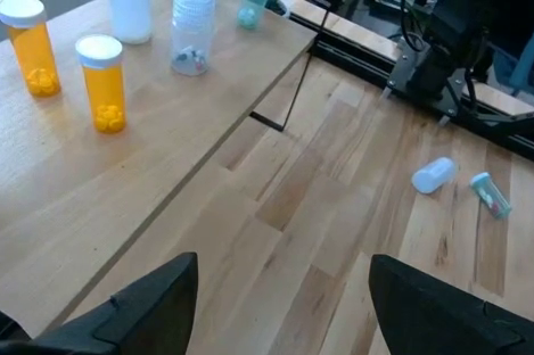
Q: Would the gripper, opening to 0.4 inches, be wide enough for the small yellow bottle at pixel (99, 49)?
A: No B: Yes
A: A
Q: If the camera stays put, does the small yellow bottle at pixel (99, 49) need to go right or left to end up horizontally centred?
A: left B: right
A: B
